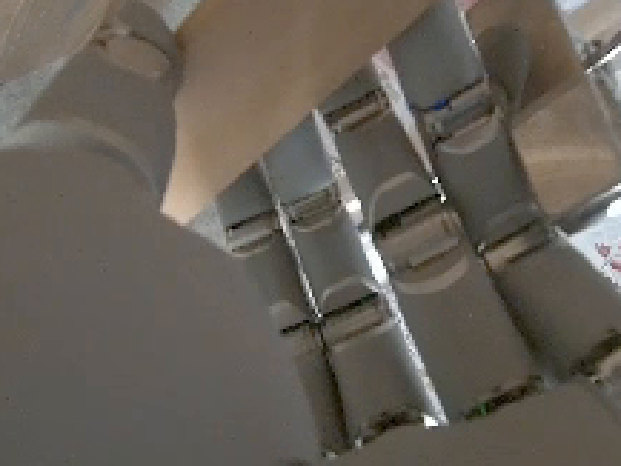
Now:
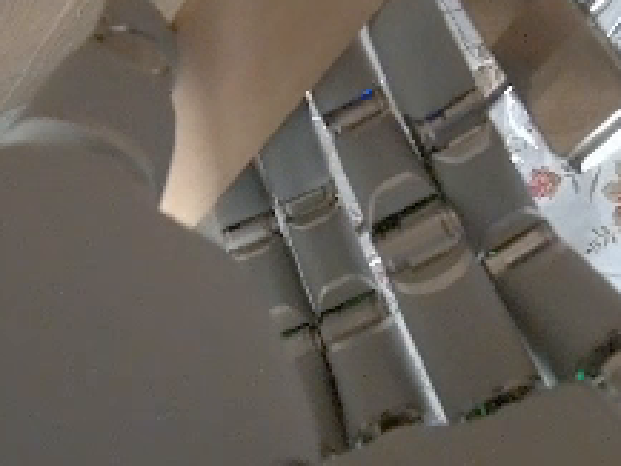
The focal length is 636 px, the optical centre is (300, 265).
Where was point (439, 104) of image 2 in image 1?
moved
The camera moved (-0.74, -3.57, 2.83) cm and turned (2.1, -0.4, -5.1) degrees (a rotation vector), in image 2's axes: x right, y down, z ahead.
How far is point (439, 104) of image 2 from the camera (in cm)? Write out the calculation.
Match in image 1: it moved, so can't triangulate
Estimated depth ≈ 11.5 cm
